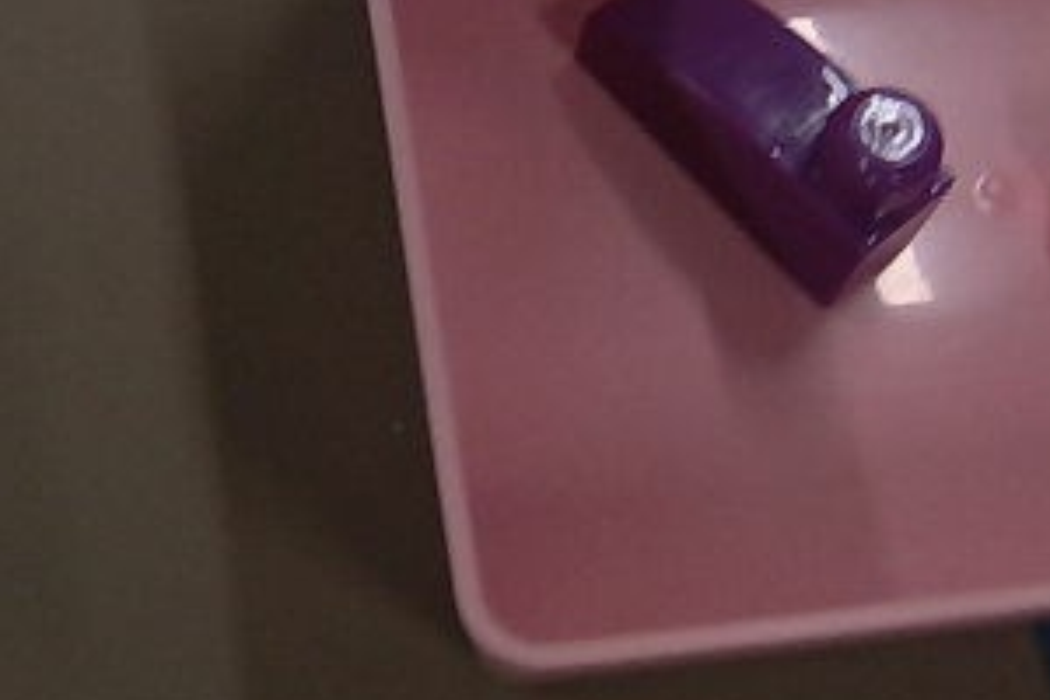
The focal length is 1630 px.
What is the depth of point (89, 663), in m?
0.38
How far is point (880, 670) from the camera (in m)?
0.39
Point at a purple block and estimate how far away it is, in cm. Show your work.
Position in the image: (827, 169)
Opposite edges: (697, 179), (821, 55)
Apparent size = √((821 - 697)² + (179 - 55)²) = 175 px
Actual size ≈ 4.2 cm
Depth = focal length · actual size / apparent size = 1630 · 4.2 / 175 = 39.1 cm
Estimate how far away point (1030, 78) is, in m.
0.43
